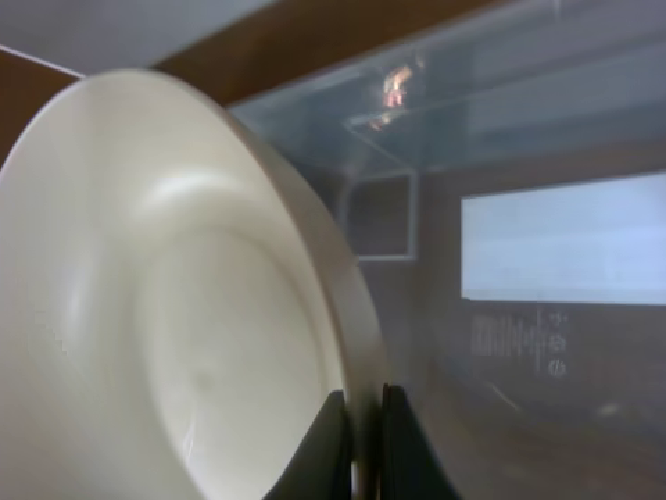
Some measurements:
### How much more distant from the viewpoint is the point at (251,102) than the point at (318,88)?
by 0.043 m

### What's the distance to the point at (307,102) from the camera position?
I'd say 0.254 m.

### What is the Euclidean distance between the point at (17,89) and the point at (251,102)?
My estimate is 0.661 m.

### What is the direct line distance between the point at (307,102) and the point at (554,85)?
I get 0.129 m.

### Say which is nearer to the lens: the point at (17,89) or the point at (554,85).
That would be the point at (554,85).

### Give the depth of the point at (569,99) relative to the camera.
Estimated at 0.231 m.

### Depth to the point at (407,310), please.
It's roughly 0.344 m from the lens.

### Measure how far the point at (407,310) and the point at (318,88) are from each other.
Roughly 0.181 m in a straight line.

